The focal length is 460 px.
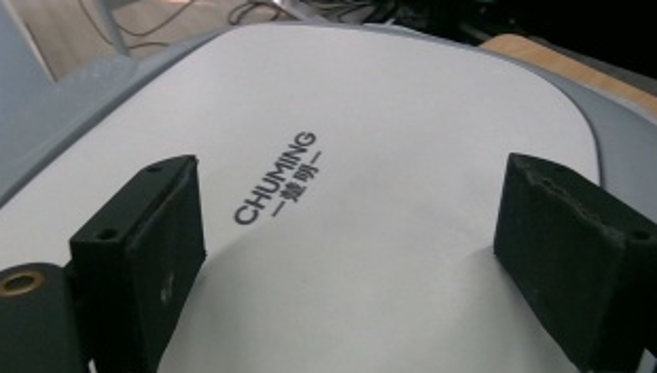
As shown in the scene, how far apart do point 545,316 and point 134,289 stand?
73mm

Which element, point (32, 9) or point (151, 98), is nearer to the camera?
point (151, 98)

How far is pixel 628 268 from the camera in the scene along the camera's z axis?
69 millimetres

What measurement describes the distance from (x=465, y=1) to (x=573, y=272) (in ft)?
5.760

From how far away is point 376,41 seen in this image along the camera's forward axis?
17.3 centimetres

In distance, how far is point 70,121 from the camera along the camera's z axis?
14.9 centimetres

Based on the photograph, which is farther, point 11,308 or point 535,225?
point 535,225

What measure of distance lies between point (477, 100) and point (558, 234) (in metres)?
0.076

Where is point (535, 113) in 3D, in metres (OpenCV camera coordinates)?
(0.064, -0.023, 0.143)

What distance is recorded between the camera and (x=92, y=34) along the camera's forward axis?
6.581 feet

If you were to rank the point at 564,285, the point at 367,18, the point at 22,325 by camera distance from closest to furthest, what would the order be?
the point at 22,325 < the point at 564,285 < the point at 367,18

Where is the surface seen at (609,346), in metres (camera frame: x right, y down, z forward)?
(0.045, 0.026, 0.074)

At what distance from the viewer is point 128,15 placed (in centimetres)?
211.1

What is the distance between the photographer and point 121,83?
162 mm

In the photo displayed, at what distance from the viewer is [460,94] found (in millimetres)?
152

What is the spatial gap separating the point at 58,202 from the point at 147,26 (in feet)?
7.078

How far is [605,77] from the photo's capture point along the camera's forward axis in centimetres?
55.5

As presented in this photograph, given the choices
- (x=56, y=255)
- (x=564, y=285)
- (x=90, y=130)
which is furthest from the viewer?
(x=90, y=130)

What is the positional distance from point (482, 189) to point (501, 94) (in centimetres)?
4.6

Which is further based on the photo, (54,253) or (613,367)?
(54,253)

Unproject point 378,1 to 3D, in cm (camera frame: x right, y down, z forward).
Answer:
(20.7, -77.2, 192.5)

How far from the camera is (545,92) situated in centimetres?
14.9

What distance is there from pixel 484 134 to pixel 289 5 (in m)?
2.062
